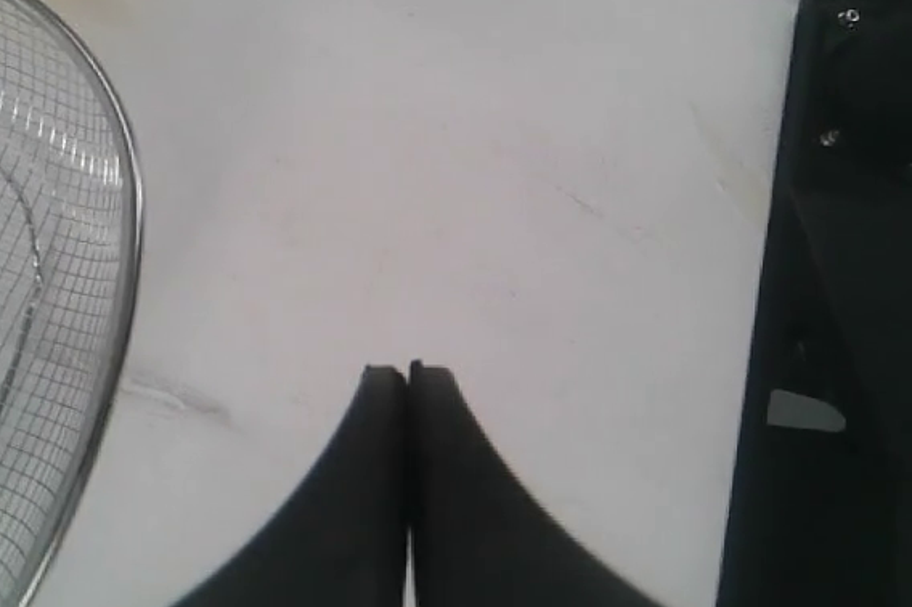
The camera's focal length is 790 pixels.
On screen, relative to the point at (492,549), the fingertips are higher.
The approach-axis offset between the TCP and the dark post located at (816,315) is 8.6 inches.
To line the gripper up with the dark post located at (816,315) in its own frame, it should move 7.3 inches to the right and 3.8 inches down.
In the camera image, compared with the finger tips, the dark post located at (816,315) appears higher.
